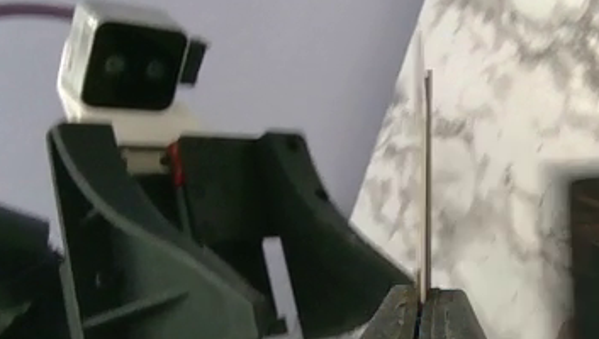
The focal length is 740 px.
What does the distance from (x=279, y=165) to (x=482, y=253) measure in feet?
0.786

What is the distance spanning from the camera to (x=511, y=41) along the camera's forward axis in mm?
555

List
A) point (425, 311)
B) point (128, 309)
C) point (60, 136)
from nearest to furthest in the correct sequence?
1. point (425, 311)
2. point (128, 309)
3. point (60, 136)

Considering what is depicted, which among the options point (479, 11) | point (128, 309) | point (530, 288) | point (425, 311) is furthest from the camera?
point (479, 11)

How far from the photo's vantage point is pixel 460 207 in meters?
0.567

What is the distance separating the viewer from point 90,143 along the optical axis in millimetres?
298

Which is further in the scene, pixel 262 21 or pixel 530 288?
pixel 262 21

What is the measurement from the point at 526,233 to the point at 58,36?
1.483 feet

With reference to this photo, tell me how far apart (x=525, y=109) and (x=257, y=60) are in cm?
31.6

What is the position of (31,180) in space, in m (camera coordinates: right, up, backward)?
(-0.237, -0.012, -0.736)

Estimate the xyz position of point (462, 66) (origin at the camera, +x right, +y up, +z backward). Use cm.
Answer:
(13.9, 8.8, -61.8)

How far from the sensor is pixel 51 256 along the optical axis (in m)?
0.369

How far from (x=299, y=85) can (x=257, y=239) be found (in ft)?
1.456

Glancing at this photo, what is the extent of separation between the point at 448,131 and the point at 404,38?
191 mm

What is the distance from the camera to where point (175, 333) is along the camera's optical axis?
262 millimetres

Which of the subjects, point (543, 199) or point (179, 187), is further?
point (543, 199)

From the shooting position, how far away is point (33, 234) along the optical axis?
36.7 cm

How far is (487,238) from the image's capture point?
521mm

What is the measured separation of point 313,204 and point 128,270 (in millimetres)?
81

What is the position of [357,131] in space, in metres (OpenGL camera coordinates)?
(0.064, 0.040, -0.793)

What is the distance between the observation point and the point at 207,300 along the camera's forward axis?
24.9 centimetres

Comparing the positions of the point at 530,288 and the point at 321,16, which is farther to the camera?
the point at 321,16

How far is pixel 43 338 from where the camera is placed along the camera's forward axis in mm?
391
